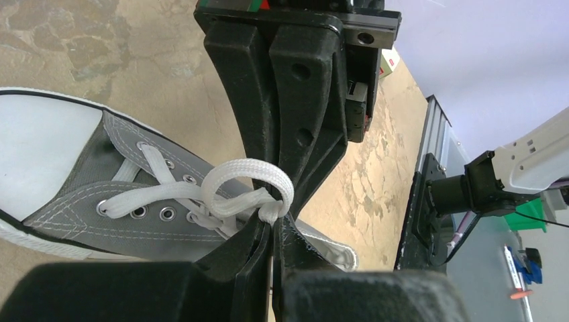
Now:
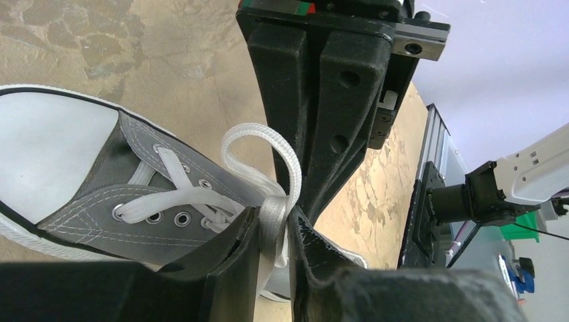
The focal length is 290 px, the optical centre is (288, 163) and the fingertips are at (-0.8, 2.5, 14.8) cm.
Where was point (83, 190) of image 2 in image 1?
[67, 187]
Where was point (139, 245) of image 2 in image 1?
[125, 240]
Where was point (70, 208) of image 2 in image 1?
[54, 205]
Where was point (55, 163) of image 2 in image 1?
[39, 162]
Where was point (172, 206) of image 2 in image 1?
[154, 201]
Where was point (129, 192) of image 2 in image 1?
[112, 188]
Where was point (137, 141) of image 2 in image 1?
[120, 139]
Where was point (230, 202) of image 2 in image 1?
[214, 196]
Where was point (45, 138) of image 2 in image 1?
[29, 138]
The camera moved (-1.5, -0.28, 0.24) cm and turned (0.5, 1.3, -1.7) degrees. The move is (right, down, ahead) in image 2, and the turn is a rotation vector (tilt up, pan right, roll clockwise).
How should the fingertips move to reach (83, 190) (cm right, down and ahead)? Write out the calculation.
Match in image 1: (67, 187)
Lens distortion: small
Corrected for the turn = (67, 187) rotated by (-0.5, -1.3, 1.7) degrees = (56, 183)
Disparity in x = 56 - 83 = -27 px
Pixels from centre = 56 - 288 = -232 px
Depth = (focal length * move right - pixels from centre * move ahead) / disparity = (290 * (-1.5) - (-232) * 0.24) / (-27) = (-435 - (-55.68)) / (-27) = -379.32 / (-27) = 14.0 cm
Right of the camera: about -10.1 cm
Down from the camera: about 1.3 cm
From the fingertips = (right, down, depth) - fingertips = (-10.1, 1.3, 14.0) - (-0.8, 2.5, 14.8) = (-9.3, -1.2, -0.8) cm
Between the fingers? no
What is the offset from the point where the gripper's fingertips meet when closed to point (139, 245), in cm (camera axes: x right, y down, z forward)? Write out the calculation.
Match in image 1: (125, 240)
Lens distortion: small
Corrected for the turn = (125, 240) rotated by (-0.5, -1.3, 1.7) degrees = (114, 239)
Disparity in x = 114 - 139 = -25 px
Pixels from centre = 114 - 288 = -174 px
Depth = (focal length * move right - pixels from centre * move ahead) / disparity = (290 * (-1.5) - (-174) * 0.24) / (-25) = (-435 - (-41.76)) / (-25) = -393.24 / (-25) = 15.7 cm
Right of the camera = (x - centre x) * depth / focal length = (139 - 288) * 15.7 / 290 = -8.1 cm
Down from the camera = (y - centre y) * depth / focal length = (245 - 163) * 15.7 / 290 = 4.4 cm
From the fingertips = (right, down, depth) - fingertips = (-8.1, 4.4, 15.7) - (-0.8, 2.5, 14.8) = (-7.3, 1.9, 0.9) cm
Between the fingers? no
